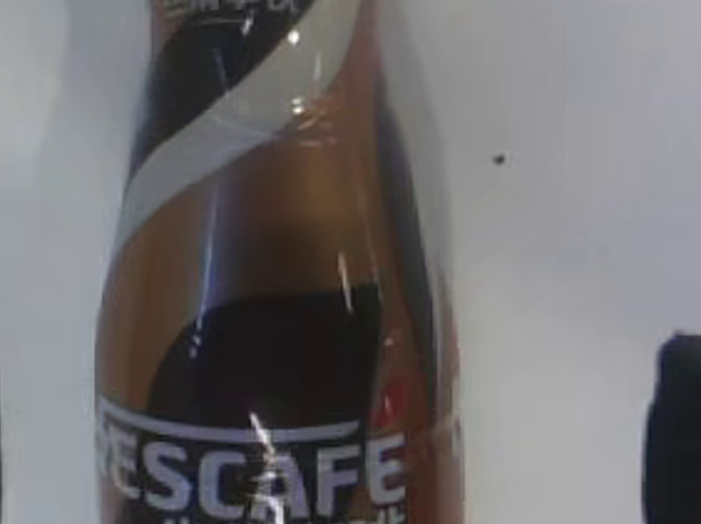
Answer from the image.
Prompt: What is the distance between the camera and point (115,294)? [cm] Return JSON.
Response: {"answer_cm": 18.1}

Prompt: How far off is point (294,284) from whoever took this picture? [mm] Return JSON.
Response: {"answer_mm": 170}

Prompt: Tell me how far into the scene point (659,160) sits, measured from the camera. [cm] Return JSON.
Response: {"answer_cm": 22.0}

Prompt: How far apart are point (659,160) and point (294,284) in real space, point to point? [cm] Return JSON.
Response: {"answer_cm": 8.3}

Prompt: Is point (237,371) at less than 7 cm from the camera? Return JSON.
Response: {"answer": false}

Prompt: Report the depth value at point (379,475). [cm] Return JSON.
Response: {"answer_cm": 17.6}

